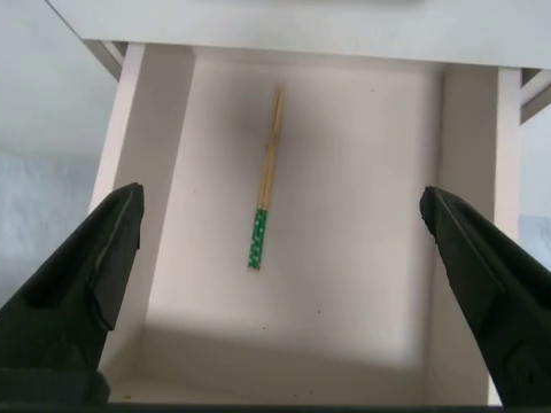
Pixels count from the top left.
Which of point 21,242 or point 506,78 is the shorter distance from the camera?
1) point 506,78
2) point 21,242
1
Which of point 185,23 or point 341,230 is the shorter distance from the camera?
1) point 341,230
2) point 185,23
2
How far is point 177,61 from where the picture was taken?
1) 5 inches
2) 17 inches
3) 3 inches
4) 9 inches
2
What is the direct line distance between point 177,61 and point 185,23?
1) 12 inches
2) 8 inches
2
